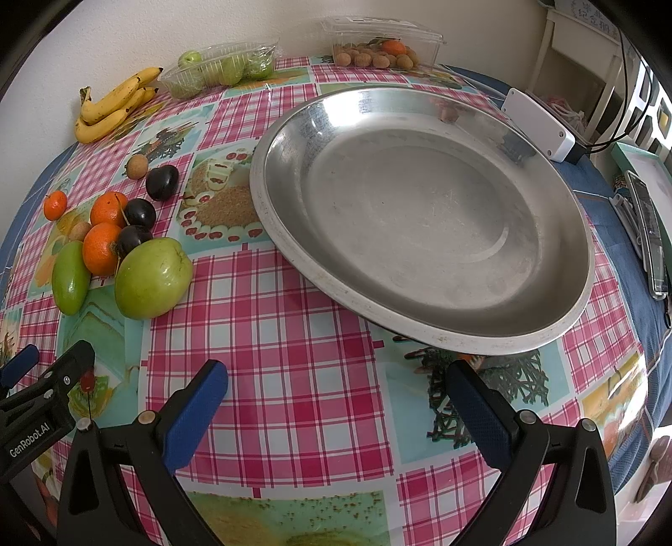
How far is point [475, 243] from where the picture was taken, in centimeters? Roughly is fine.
14 cm
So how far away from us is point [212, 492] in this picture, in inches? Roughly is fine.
3 in
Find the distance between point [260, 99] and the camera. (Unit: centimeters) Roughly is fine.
23 cm
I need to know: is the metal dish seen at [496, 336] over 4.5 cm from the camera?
yes
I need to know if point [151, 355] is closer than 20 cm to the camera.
yes
